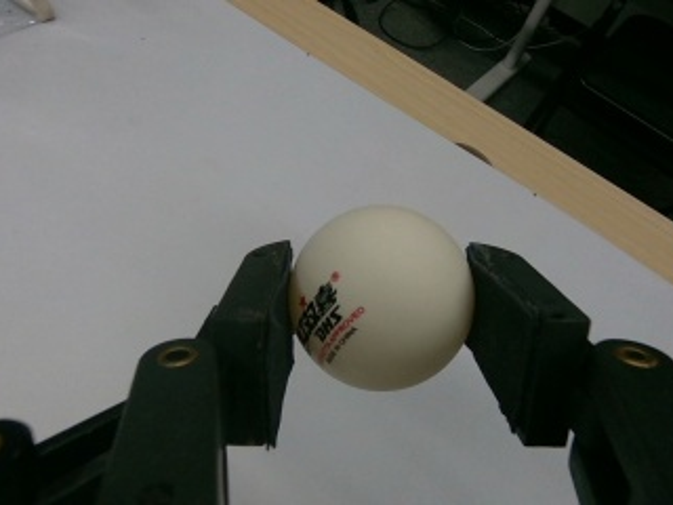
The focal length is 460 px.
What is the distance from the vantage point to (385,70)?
39.7 cm

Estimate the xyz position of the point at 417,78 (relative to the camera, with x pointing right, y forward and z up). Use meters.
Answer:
(0.071, 0.400, 0.152)

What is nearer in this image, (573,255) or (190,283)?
(190,283)

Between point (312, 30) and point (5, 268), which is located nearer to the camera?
point (5, 268)

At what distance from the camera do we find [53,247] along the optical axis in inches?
9.04

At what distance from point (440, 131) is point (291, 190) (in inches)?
6.14

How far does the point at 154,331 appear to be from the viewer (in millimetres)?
216

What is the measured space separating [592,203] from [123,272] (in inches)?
13.21

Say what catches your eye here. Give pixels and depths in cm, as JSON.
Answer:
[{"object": "white ping-pong ball", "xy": [381, 295], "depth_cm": 7.5}]

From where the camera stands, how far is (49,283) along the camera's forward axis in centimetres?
22.0

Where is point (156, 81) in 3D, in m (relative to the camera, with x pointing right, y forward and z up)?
(-0.121, 0.308, 0.116)

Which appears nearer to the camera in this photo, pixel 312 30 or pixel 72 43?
pixel 72 43

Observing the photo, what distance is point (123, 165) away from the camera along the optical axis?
26.5cm

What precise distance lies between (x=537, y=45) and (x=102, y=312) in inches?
66.72

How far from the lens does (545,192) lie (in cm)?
35.3

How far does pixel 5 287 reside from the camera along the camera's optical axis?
0.215 metres

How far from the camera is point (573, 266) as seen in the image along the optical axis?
0.932 ft

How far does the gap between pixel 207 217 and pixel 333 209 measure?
0.073 meters
